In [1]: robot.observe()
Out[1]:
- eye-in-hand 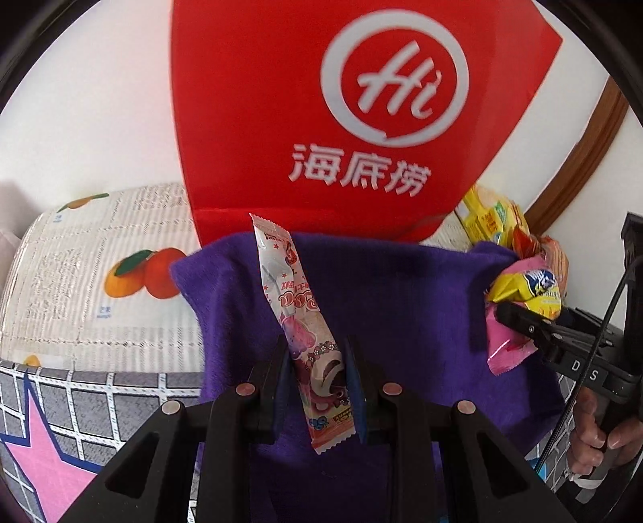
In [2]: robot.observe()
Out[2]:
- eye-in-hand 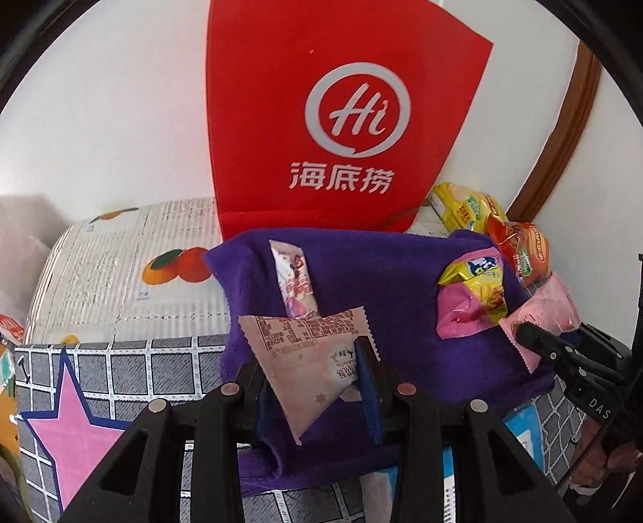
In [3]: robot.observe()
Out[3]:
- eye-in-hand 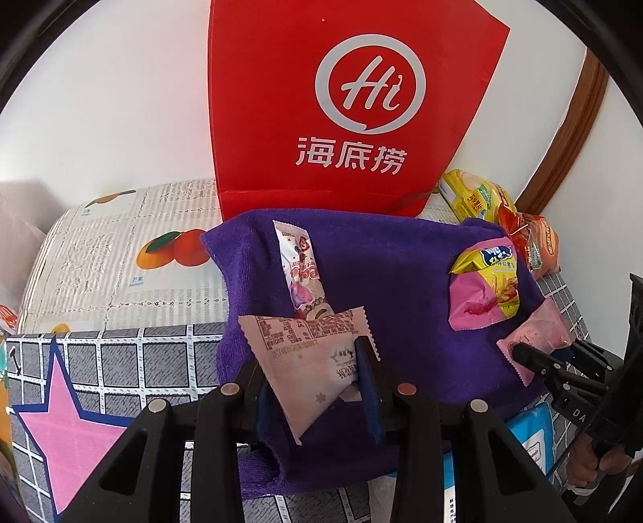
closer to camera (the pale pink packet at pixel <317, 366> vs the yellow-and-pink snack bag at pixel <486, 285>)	The pale pink packet
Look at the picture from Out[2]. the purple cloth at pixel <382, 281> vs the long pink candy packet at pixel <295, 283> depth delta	1.9 inches
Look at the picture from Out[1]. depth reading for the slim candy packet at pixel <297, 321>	4.4 inches
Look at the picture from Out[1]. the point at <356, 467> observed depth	5.0 inches
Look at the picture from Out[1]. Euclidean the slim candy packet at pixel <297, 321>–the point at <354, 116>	4.3 inches
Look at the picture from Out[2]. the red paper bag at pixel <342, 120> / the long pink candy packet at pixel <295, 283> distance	5.4 inches
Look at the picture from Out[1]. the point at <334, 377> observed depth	4.1 inches
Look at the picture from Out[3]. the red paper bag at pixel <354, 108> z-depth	5.8 inches
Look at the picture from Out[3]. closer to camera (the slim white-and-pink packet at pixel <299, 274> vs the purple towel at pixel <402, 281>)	The slim white-and-pink packet
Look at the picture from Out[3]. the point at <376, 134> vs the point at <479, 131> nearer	The point at <376, 134>
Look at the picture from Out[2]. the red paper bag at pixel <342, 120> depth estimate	6.2 inches
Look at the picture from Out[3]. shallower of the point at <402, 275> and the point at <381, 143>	The point at <381, 143>
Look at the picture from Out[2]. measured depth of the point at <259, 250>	8.4 inches
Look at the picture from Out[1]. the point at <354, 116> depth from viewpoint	4.3 inches
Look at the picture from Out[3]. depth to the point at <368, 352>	3.9 inches
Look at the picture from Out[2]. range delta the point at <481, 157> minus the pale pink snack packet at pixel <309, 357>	10.4 inches
